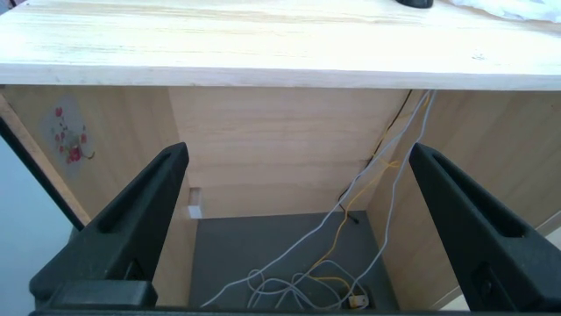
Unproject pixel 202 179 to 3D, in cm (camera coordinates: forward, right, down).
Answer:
(105.2, -26.9, 5.2)

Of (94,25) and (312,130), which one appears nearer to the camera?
(94,25)

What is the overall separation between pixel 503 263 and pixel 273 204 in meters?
1.141

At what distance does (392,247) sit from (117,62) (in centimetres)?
109.4

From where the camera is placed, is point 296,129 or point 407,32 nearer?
point 407,32

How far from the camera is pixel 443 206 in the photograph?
11.0 cm

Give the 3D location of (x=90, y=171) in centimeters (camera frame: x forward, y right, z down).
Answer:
(39.2, -25.1, 0.9)

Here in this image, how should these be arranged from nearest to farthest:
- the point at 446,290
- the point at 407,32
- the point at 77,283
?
1. the point at 77,283
2. the point at 407,32
3. the point at 446,290

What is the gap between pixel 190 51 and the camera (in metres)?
0.266

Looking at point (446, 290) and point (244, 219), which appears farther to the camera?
point (244, 219)

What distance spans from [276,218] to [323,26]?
0.985 metres

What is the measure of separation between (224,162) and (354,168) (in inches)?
18.84

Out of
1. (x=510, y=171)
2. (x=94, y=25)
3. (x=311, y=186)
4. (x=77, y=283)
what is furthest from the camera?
(x=311, y=186)

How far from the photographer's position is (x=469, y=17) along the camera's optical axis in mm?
383

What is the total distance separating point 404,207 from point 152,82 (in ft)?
3.126

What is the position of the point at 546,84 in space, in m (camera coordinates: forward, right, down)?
(0.304, 0.283, -0.085)

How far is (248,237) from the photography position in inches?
46.15

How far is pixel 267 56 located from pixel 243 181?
83.5 cm

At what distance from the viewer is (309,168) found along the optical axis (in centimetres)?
106.6

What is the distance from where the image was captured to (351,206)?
126.2 centimetres

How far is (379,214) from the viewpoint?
116.8 cm

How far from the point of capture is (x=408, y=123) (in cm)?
93.5

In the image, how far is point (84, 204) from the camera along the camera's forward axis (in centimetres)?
37.9
